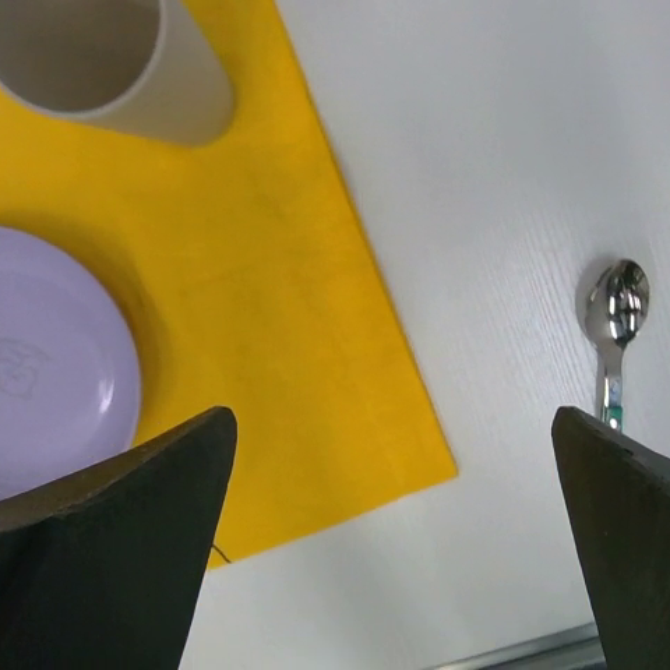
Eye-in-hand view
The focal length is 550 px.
**Would the lavender plate at (50, 394) sit on the right once the photo is rotated through 180 degrees?**
Yes

**If this photo were cropped to just its right half, would most of the cup at (124, 66) survive the crop?**
No

**Suppose a check flags an error unless the cup at (124, 66) sits right of the gripper from the camera's view. Would the check pass?**
No

**Which side of the image is free of the lavender plate at (50, 394), left or right?**
Right

